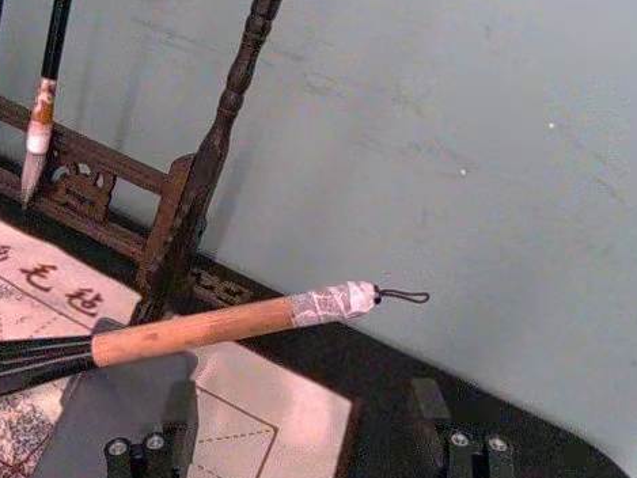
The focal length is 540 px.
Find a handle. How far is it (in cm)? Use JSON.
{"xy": [347, 300], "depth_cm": 20.9}
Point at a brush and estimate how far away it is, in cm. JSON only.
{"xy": [40, 132], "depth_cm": 30.4}
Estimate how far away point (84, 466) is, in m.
0.19
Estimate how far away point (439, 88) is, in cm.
36.9
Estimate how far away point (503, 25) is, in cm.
34.4
